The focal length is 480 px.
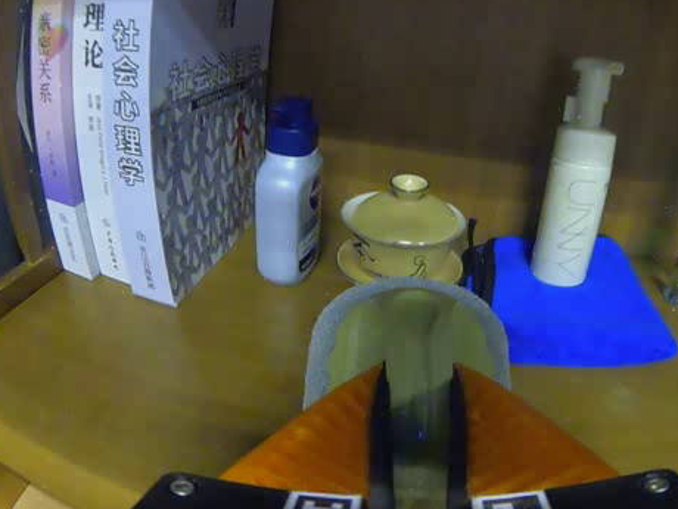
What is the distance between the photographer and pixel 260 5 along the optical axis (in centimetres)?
30.6

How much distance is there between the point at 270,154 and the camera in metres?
0.290

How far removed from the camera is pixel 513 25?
313 millimetres

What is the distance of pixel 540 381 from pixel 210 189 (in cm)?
25.3

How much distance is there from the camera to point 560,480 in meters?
0.078

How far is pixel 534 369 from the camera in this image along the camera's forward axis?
267 mm

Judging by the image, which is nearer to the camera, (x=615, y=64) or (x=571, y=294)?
(x=615, y=64)

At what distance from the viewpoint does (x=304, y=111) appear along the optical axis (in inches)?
11.11

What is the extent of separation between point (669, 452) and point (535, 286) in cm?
16.4

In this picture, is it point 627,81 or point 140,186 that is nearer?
point 140,186

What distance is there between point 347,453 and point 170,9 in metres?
0.239

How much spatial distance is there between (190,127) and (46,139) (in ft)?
0.324

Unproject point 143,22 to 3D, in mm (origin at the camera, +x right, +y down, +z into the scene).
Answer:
(-104, -125, 202)

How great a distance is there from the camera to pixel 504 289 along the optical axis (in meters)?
0.312

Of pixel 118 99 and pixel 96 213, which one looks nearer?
pixel 118 99

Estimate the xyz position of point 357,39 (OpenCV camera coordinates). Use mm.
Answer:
(10, -193, 346)

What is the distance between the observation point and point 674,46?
28.6cm

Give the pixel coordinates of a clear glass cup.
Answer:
[407, 338]
